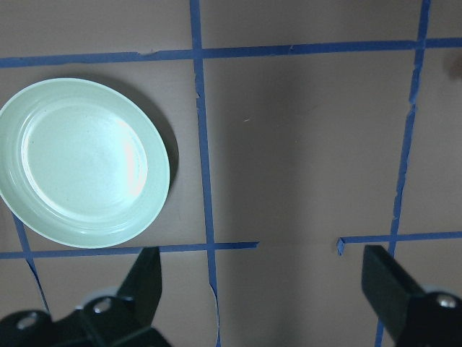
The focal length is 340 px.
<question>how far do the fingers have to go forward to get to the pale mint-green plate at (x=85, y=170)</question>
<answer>235 mm</answer>
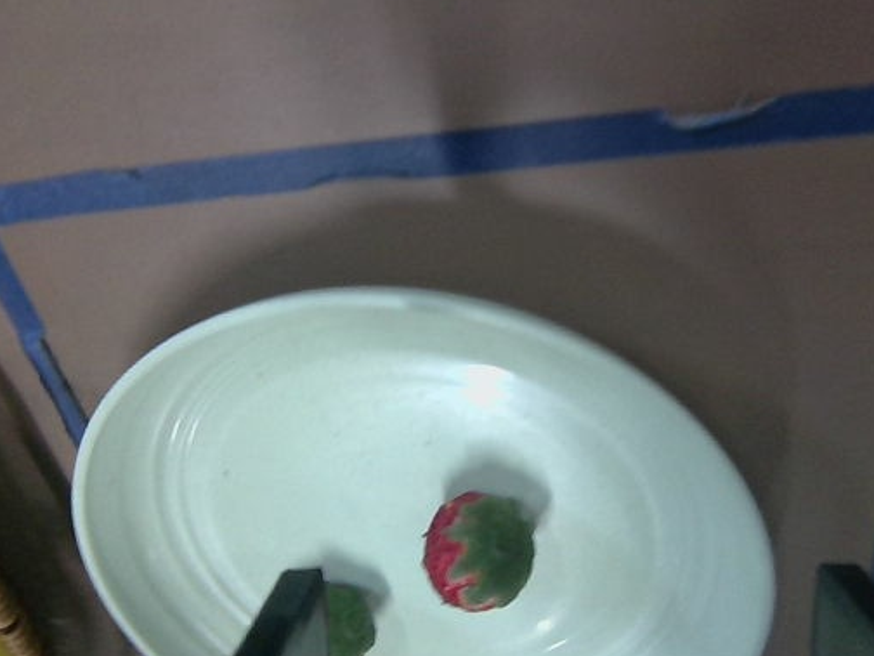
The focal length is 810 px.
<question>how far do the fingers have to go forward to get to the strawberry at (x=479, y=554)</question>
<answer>51 mm</answer>
